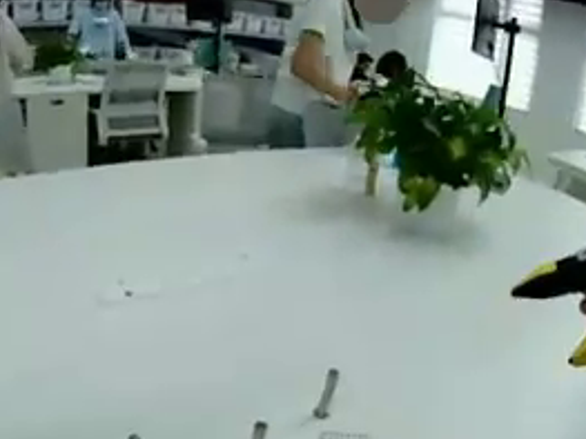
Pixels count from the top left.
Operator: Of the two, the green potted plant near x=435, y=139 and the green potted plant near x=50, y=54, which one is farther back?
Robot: green potted plant near x=50, y=54
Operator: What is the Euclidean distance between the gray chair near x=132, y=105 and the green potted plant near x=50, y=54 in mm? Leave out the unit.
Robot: 961
